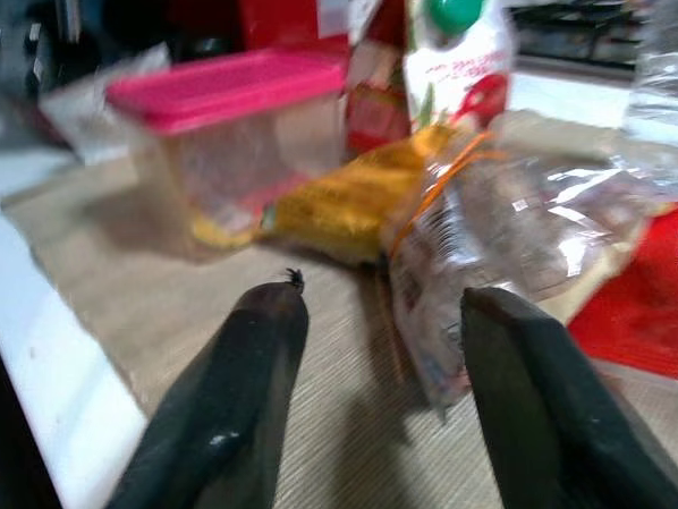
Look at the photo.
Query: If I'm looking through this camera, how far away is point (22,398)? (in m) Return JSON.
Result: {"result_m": 0.140}
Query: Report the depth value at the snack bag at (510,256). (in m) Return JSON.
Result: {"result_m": 0.124}
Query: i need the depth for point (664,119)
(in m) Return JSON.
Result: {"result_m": 0.192}
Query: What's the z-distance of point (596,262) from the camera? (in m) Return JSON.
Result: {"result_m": 0.122}
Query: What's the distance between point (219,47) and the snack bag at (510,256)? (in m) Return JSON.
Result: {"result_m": 0.270}
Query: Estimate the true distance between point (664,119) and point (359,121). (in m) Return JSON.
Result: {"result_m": 0.140}
